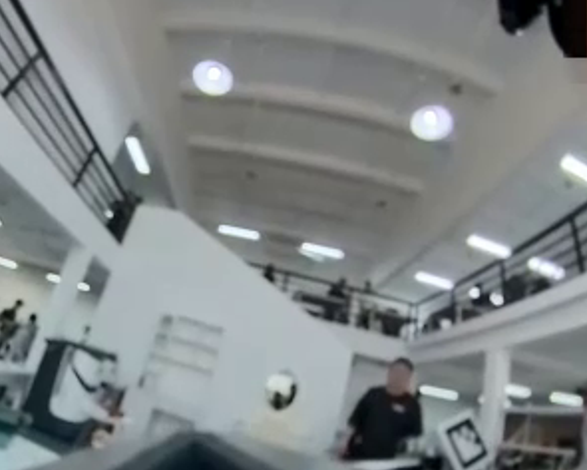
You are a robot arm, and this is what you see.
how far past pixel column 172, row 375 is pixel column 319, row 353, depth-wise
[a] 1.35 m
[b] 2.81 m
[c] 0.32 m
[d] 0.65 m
d
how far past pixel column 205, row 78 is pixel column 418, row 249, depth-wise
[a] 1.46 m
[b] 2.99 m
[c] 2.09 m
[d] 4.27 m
b
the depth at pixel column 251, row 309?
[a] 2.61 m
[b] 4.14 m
b
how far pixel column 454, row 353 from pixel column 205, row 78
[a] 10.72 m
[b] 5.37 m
b
